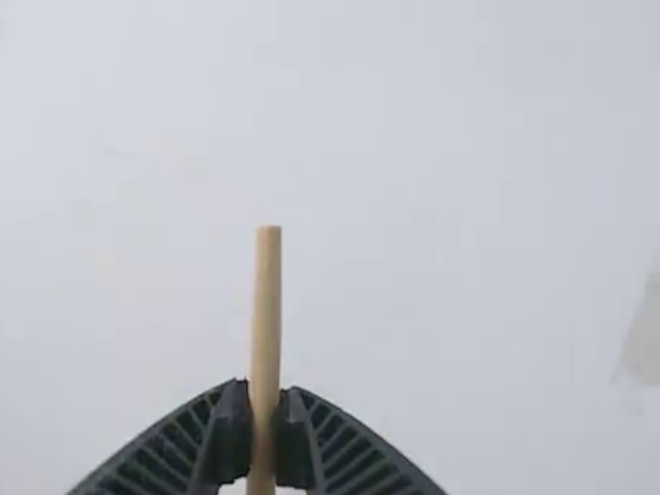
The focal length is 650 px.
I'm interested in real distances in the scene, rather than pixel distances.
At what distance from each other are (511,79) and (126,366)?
0.945 feet

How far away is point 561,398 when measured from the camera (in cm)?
34.1

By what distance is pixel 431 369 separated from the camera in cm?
35.9

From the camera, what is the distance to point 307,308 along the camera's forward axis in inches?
14.89

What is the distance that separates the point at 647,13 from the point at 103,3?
320 millimetres

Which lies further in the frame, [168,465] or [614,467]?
[614,467]

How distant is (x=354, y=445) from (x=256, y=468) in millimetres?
29

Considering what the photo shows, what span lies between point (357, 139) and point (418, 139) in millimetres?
34

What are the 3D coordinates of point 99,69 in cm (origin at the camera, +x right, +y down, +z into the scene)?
(-15.0, -11.6, 42.0)

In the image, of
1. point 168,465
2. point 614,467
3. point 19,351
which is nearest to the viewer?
point 168,465

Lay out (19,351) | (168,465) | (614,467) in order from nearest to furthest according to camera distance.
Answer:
(168,465), (614,467), (19,351)

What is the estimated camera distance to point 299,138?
380mm

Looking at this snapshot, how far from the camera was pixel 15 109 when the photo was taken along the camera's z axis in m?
0.436

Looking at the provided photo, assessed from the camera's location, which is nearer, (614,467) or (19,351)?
(614,467)

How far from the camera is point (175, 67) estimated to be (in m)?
0.405

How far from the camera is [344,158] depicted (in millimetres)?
372

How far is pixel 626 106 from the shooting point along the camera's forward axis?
335 millimetres

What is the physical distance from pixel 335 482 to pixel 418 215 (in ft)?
0.893

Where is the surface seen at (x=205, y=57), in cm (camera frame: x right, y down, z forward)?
(-7.7, -11.6, 39.9)

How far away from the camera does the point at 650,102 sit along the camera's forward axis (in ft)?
1.092

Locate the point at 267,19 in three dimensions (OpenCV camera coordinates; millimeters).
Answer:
(-38, -135, 389)

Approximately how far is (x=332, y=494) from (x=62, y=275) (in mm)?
378
